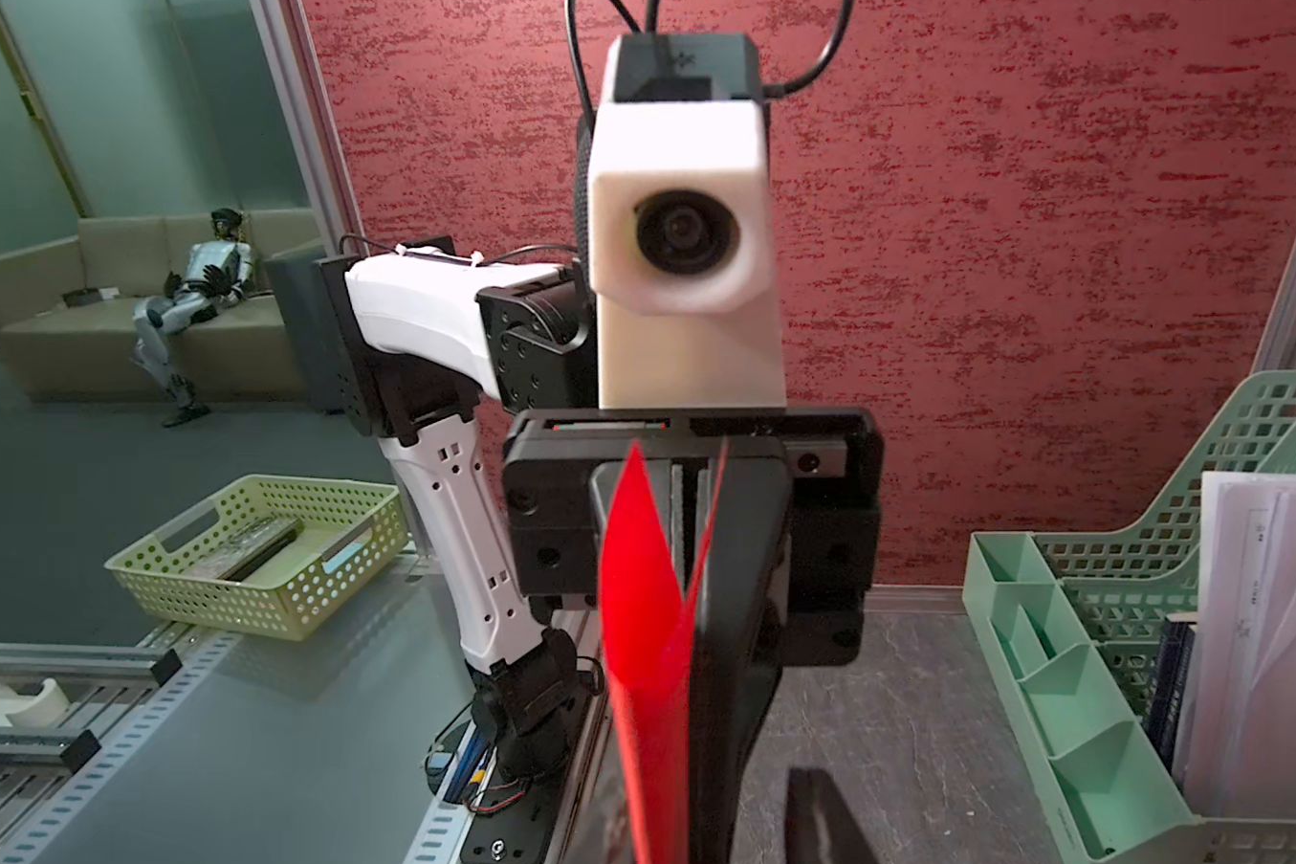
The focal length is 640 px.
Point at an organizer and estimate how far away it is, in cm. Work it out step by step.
Position in the image: (353, 533)
Edge pixels: (125, 548), (385, 564)
Apparent size = √((385 − 125)² + (564 − 548)²) = 260 px
Physical size ≈ 32.4 cm
Depth = focal length × physical size / apparent size = 640 × 32.4 / 260 = 79.8 cm
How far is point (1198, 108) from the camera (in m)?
0.604
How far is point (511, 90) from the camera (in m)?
0.662
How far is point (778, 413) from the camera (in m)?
0.177
